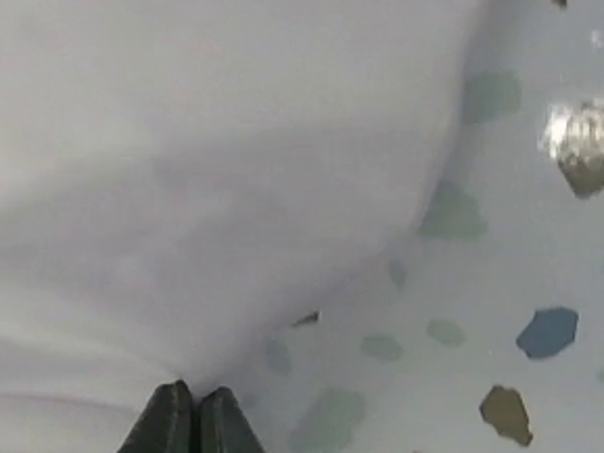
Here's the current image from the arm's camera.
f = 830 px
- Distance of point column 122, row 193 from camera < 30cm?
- yes
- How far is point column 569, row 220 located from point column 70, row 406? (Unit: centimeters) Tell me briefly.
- The estimated distance from point column 70, row 406 to point column 569, row 220 is 14.2cm.
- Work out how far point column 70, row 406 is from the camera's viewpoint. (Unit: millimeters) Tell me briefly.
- From where the picture was taken, point column 70, row 406 is about 229mm away.
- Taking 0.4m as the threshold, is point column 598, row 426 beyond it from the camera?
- no
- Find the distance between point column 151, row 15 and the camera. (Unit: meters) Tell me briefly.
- The range from the camera to point column 151, row 15 is 0.188m.
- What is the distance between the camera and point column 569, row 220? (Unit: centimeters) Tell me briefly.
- Point column 569, row 220 sits 19.2cm from the camera.
